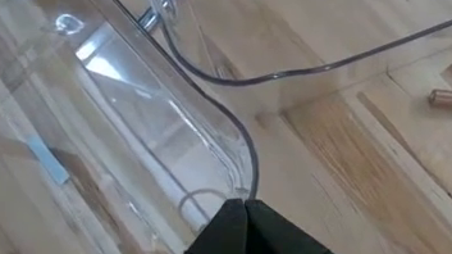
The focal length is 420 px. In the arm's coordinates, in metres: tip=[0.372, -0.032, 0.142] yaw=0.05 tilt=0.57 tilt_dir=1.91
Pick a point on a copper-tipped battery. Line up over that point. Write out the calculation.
Copper-tipped battery: pixel (444, 99)
Where the gripper would land: (272, 222)
Offset right in the image ~ 0.105 m
Offset up in the image ~ 0.072 m
Image right, in the arm's axes = (cos(yaw), sin(yaw)) = (cos(0.05), sin(0.05)) = (0.999, 0.050)
Image up, in the arm's axes = (-sin(yaw), cos(yaw)) = (-0.050, 0.999)
Move = offset right * image right + offset up * image up = 0.105 * (0.999, 0.050) + 0.072 * (-0.050, 0.999) = (0.101, 0.077) m
New position = tip + move = (0.372, -0.032) + (0.101, 0.077) = (0.473, 0.045) m
Distance to move = sqrt(0.101**2 + 0.077**2) = 0.127 m
Lined up before the move (within 0.02 m)? 0.127 >= 0.02, so no
